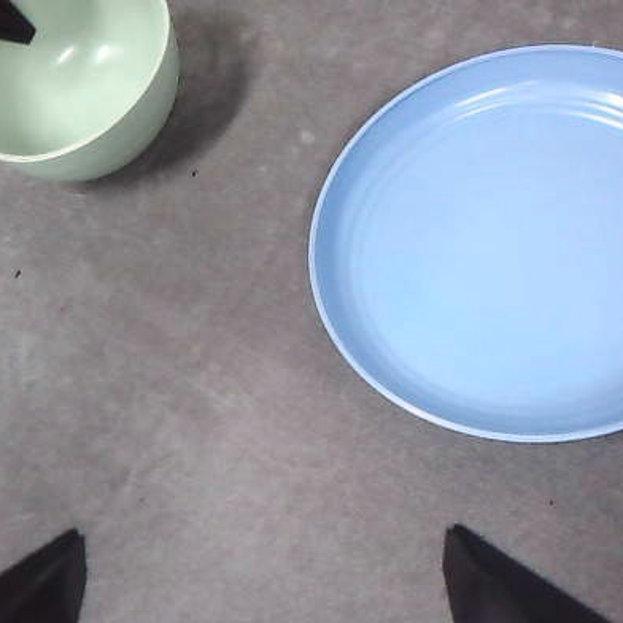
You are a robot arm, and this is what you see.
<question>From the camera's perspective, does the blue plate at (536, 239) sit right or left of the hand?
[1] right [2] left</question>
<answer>[1] right</answer>
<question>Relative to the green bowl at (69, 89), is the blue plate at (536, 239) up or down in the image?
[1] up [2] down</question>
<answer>[2] down</answer>
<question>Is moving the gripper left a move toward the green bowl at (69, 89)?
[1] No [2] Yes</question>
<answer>[2] Yes</answer>
